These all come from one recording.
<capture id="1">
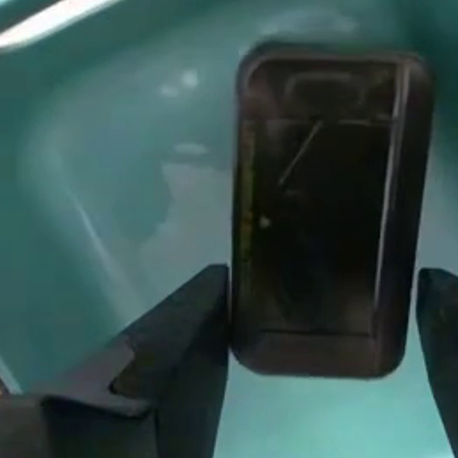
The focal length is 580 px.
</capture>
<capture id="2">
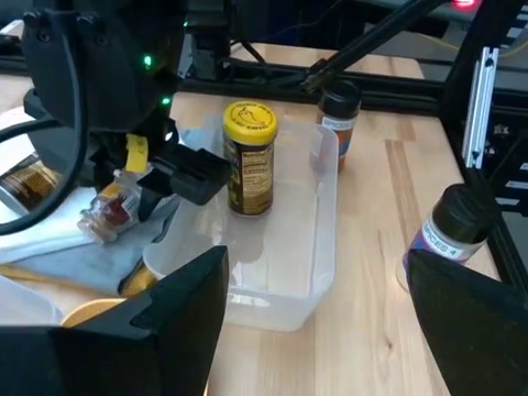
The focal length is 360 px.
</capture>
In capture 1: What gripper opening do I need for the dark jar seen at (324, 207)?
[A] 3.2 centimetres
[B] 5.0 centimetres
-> A
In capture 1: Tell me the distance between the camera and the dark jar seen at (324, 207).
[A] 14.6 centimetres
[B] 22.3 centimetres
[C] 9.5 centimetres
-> C
